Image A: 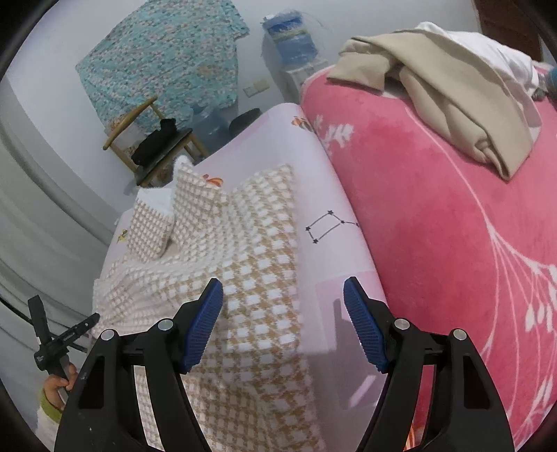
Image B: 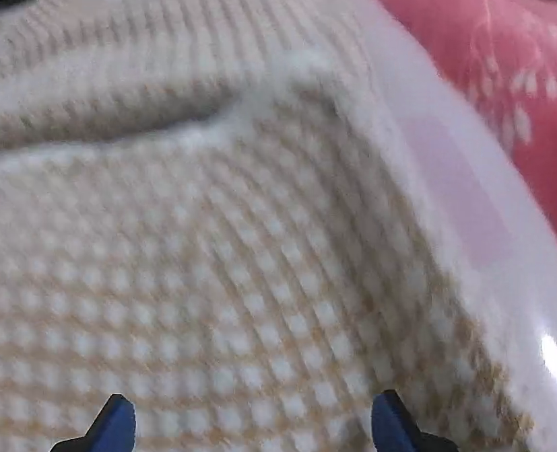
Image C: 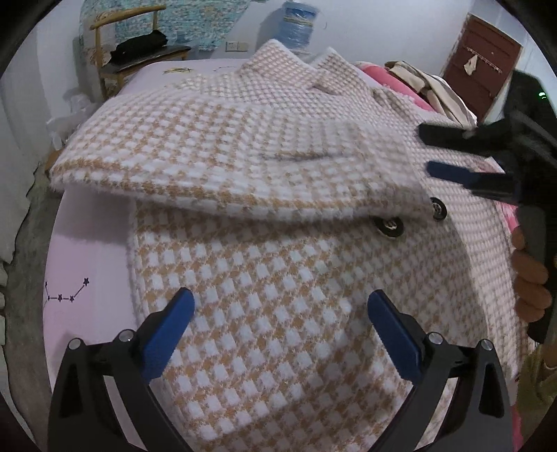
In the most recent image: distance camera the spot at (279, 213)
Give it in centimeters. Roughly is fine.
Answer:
about 13 cm
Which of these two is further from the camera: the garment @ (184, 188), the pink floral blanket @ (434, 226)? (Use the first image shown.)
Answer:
the garment
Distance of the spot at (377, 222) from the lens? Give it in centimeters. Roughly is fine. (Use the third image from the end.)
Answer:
about 18 cm
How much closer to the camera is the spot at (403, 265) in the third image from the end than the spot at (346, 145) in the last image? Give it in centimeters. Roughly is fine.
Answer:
2 cm
